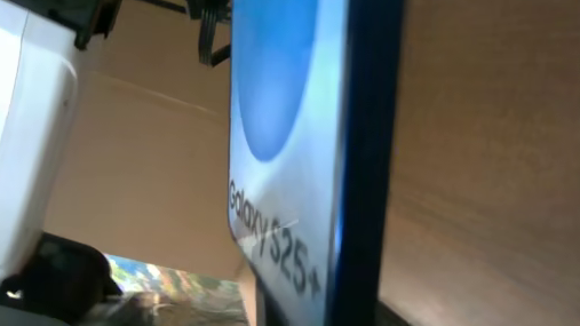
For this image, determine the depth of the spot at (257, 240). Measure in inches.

3.2 inches

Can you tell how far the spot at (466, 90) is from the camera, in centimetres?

39.2 centimetres

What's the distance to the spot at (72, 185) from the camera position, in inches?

32.0 inches

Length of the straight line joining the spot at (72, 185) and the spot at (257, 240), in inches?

34.8 inches

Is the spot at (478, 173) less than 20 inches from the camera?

Yes

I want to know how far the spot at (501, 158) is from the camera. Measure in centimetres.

33.0 centimetres

